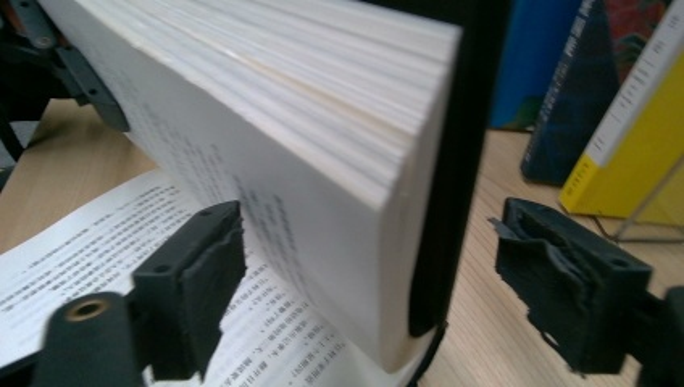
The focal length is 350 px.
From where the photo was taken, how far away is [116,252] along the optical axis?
21.8cm

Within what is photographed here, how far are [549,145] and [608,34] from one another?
0.221 ft

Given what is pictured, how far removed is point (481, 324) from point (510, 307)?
0.02 meters

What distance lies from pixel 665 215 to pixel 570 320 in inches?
7.25

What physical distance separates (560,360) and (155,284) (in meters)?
0.18

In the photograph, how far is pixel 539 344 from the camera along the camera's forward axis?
16.8cm

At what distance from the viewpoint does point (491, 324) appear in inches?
6.93

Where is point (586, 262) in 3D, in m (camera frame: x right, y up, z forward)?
(0.048, -0.013, 0.068)

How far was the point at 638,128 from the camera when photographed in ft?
0.56

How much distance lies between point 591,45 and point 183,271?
8.64 inches

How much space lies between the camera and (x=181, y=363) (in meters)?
0.07

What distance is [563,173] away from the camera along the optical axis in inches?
9.10

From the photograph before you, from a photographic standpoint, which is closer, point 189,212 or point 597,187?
point 597,187

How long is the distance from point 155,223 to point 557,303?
0.23 metres

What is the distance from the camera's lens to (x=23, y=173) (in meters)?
0.28

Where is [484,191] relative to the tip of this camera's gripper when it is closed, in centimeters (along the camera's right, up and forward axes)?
(9.0, 0.8, 13.0)

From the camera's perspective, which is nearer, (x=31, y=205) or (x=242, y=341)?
(x=242, y=341)

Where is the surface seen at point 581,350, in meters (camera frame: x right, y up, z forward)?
(0.047, -0.031, 0.068)

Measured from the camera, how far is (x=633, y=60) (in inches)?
7.22

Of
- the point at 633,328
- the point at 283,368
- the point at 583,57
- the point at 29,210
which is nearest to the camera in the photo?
the point at 633,328

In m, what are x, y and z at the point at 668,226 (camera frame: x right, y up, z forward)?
(0.186, -0.019, 0.198)

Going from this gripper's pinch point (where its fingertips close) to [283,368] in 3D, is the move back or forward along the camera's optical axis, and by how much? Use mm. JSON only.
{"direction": "forward", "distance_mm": 50}

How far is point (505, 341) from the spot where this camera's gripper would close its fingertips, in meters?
0.11

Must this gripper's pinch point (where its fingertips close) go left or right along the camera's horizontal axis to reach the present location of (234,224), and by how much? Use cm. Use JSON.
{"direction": "left", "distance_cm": 3.6}

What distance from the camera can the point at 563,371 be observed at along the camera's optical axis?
15.9 centimetres

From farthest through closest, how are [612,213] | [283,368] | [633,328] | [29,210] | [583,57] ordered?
[29,210] → [612,213] → [583,57] → [283,368] → [633,328]

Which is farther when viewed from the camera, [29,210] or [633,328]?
[29,210]
